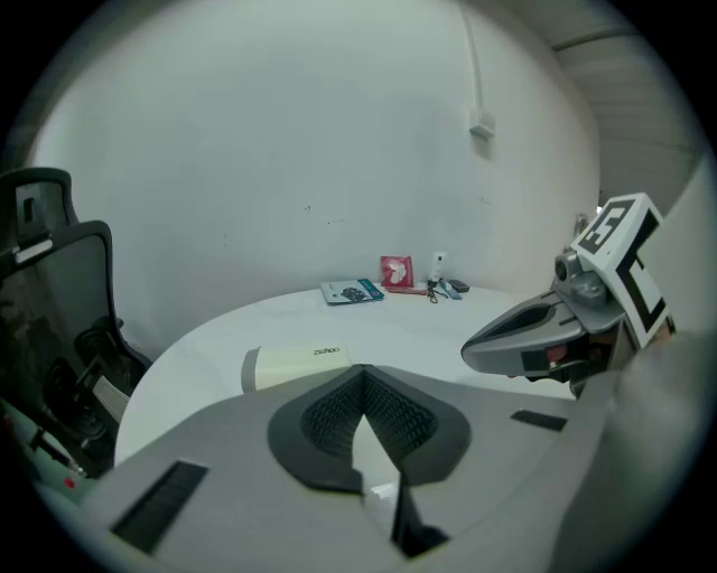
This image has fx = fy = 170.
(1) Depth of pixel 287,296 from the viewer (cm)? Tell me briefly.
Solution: Pixel 287,296 lies at roughly 41.5 centimeters from the camera.
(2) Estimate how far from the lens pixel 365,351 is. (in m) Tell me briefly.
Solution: The depth of pixel 365,351 is 0.272 meters.
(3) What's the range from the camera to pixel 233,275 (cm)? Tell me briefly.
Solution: Pixel 233,275 is at a depth of 43.8 centimeters.
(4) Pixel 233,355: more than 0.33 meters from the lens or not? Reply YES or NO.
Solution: NO
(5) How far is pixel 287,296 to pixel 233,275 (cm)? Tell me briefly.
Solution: The straight-line distance between pixel 287,296 and pixel 233,275 is 20.0 centimeters.
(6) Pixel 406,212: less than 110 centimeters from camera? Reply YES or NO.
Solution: YES
